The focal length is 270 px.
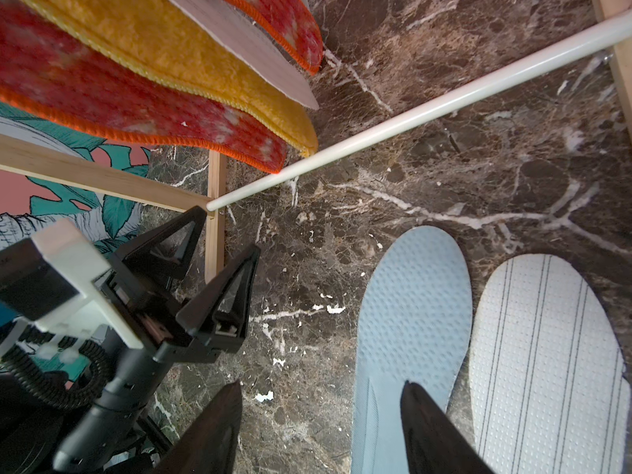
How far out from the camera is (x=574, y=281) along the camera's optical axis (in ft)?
0.506

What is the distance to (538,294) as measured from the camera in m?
0.165

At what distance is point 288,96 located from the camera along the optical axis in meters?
0.231

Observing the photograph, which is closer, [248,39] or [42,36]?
[42,36]

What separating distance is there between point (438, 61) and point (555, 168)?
0.410 feet

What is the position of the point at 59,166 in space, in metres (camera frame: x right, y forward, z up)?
(-0.250, 0.263, 0.064)

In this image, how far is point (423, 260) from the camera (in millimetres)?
208

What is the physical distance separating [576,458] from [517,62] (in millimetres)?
223

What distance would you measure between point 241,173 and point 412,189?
24.9 cm

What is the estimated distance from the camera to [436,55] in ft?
0.758

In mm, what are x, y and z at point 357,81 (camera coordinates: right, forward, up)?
(44, 279, 150)

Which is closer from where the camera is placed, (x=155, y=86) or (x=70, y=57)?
(x=70, y=57)

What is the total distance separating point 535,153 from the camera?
0.178 m

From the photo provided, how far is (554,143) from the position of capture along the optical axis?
17.3cm

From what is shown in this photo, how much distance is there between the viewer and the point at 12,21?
0.386ft

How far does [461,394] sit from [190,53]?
277 mm

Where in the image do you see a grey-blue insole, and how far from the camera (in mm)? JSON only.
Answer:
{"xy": [410, 304], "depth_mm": 211}

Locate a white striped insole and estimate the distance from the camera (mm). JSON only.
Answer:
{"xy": [541, 353], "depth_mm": 161}

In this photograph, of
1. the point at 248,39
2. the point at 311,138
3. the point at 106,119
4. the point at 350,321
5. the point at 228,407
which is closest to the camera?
the point at 228,407
